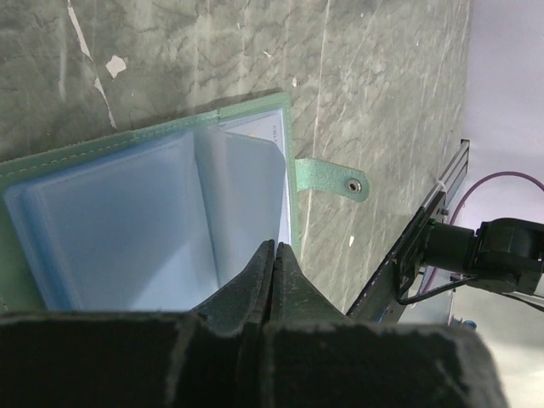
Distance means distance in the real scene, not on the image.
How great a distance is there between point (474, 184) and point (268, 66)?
0.66m

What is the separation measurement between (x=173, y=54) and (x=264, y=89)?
59mm

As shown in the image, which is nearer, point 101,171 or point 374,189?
point 101,171

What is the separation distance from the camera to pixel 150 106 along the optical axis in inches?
5.82

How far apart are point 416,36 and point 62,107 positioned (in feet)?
1.15

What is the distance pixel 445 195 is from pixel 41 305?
1.849ft

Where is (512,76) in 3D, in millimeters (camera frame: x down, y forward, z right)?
(-212, 585, 400)

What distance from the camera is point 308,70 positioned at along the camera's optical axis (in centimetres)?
22.7

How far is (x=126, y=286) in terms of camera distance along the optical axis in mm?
154

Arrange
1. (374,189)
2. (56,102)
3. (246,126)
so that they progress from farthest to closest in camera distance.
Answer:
1. (374,189)
2. (246,126)
3. (56,102)

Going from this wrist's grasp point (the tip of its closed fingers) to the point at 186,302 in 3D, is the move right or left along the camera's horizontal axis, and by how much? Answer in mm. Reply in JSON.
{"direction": "left", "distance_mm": 45}

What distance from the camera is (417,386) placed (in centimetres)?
2.9

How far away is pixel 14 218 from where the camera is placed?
119 millimetres

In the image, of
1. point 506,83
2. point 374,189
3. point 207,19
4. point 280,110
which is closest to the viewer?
point 207,19

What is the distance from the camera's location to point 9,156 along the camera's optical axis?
114 mm

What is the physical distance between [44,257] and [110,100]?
59 millimetres

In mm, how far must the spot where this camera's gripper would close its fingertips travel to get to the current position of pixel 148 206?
57

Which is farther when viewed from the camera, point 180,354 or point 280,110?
point 280,110

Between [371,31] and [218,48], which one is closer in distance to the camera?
[218,48]

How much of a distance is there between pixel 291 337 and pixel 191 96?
147mm

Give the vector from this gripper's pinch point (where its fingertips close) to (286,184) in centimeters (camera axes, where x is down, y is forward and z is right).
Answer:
(-3.1, 8.0, 0.7)

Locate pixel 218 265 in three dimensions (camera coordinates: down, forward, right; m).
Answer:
(0.033, 0.198, -0.028)

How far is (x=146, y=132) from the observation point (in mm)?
149

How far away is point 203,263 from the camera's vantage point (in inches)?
7.41

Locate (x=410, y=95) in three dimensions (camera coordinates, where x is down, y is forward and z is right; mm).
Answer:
(-115, 381, 147)

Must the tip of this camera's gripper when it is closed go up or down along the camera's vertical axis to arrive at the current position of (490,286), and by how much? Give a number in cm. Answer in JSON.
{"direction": "down", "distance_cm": 8.5}

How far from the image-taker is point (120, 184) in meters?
0.14
